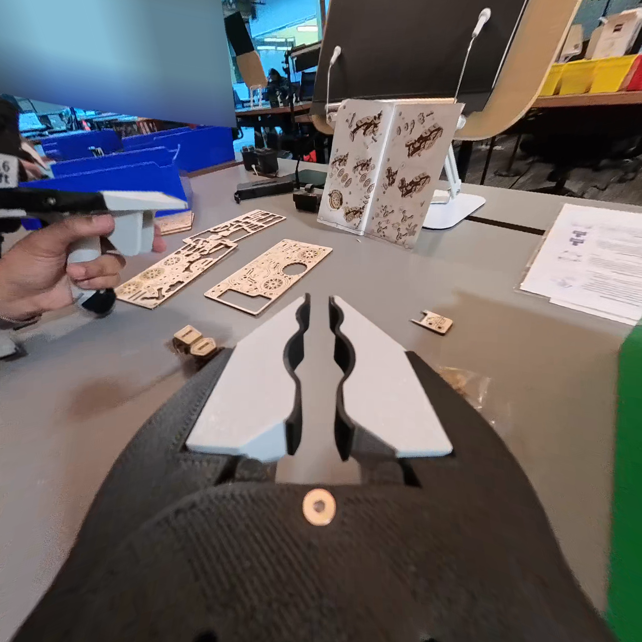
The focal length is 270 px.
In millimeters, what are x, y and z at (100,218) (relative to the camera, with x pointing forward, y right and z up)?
(248, -202, 94)

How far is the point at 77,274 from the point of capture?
0.867ft

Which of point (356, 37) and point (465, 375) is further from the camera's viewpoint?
point (356, 37)

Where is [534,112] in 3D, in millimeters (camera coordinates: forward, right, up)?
(1357, 1074, 1049)

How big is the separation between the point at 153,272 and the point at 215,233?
13.9cm

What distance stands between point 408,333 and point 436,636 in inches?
8.95

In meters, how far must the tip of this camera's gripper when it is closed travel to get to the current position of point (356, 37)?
0.45

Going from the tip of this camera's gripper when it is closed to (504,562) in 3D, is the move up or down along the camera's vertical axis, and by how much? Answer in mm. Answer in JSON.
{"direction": "down", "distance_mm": 53}

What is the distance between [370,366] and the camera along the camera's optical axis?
8.7cm

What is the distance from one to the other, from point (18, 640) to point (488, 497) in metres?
0.08

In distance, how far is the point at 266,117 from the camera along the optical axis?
2517mm

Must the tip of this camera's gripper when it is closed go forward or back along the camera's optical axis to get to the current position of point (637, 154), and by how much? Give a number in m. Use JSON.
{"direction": "forward", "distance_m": 1.415}

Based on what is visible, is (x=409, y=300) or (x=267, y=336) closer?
(x=267, y=336)

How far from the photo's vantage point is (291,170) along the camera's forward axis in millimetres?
794

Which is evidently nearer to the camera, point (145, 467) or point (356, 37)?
point (145, 467)

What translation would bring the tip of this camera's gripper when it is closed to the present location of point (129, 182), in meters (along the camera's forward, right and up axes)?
(0.349, -0.357, 0.244)

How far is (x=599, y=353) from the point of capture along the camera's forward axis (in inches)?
8.50

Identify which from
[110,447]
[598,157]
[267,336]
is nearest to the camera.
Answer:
[267,336]

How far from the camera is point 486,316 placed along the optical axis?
0.26 m

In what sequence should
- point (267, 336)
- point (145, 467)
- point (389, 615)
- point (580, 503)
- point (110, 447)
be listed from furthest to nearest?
point (110, 447)
point (580, 503)
point (267, 336)
point (145, 467)
point (389, 615)

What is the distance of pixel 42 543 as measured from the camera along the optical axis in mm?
154

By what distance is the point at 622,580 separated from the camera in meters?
0.12

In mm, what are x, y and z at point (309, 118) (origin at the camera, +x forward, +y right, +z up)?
(2026, -89, 1521)

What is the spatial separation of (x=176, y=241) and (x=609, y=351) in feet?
1.87

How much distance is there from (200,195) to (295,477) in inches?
28.13

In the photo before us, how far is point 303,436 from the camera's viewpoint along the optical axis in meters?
0.19

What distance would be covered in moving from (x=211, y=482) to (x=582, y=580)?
7.10 inches
